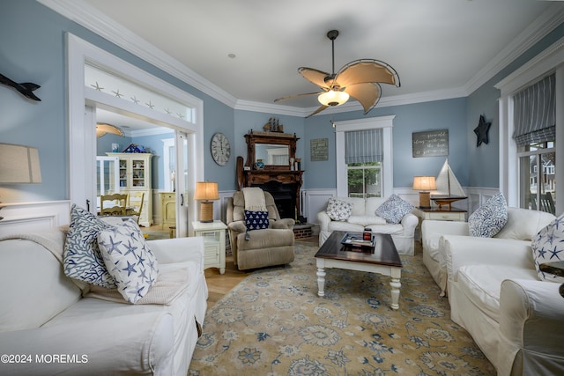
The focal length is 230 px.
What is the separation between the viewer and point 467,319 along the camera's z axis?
1.66 metres

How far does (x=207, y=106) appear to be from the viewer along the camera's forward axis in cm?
381

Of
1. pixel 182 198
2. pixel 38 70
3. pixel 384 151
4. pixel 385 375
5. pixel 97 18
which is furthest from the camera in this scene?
pixel 384 151

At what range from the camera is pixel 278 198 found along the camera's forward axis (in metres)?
4.72

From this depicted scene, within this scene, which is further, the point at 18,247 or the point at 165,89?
the point at 165,89

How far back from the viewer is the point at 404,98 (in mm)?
4324

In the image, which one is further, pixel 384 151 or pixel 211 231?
pixel 384 151

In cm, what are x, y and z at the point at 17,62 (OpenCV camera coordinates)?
(-195, -93, 169)

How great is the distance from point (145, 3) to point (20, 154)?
164cm

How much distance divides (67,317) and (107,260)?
30 cm

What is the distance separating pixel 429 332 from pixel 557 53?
9.29 feet

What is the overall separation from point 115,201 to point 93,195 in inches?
169

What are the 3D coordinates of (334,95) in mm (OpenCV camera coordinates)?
(528, -931, 2303)

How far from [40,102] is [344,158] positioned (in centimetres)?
445

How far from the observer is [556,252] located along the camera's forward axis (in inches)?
57.2

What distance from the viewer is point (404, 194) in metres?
4.42

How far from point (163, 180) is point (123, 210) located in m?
1.95

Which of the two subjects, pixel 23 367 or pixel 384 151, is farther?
pixel 384 151

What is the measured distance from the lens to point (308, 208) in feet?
16.8

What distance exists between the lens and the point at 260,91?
411 cm

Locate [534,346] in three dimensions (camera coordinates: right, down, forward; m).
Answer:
(1.20, 0.76, 1.09)

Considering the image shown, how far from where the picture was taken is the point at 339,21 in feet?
7.59

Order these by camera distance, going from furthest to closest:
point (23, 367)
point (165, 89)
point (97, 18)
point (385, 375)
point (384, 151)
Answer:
point (384, 151) > point (165, 89) > point (97, 18) > point (385, 375) > point (23, 367)
